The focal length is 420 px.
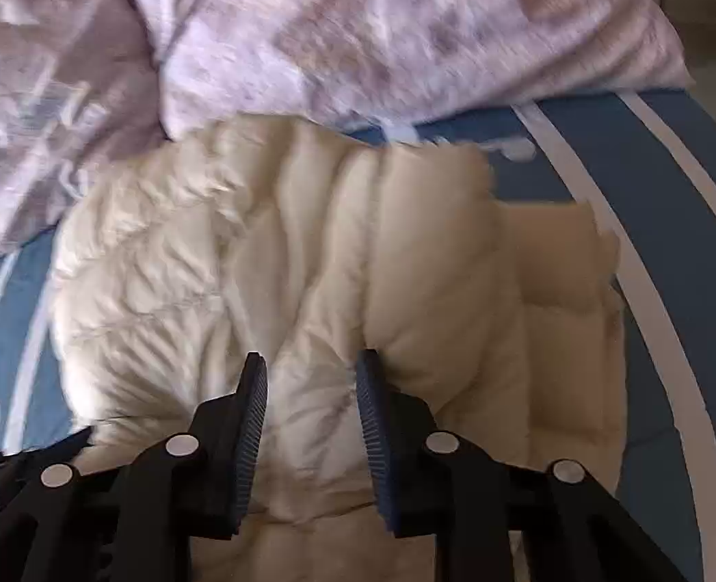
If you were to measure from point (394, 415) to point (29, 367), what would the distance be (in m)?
0.406

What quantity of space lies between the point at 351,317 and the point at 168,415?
0.088m

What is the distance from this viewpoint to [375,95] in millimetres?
361

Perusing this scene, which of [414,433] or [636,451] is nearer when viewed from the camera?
[414,433]

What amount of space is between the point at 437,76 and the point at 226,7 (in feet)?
0.679

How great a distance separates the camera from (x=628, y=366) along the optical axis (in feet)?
0.727

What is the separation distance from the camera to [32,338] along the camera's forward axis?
1.121 feet

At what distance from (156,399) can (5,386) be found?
1.088 ft

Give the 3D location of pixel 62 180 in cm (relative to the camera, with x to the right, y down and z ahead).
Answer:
(-34.5, -12.6, 39.4)

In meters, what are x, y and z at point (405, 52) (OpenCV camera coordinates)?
(0.048, -0.214, 0.337)

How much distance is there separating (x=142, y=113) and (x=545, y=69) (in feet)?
1.403

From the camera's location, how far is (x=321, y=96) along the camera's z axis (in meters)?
0.359

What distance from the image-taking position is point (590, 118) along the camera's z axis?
34.3cm

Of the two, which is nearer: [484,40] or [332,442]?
[332,442]

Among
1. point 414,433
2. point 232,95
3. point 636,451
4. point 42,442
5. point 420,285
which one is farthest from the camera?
point 232,95

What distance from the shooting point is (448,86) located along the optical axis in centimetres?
35.3

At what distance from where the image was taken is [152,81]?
0.385 meters

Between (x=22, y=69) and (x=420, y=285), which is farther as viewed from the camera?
(x=22, y=69)

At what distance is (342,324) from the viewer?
12.3 centimetres

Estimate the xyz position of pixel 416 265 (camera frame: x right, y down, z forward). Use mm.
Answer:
(17, -7, 119)

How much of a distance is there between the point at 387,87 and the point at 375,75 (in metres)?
0.017

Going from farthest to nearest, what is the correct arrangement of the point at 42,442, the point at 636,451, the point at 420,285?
the point at 42,442 → the point at 636,451 → the point at 420,285

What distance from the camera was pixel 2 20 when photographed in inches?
10.36
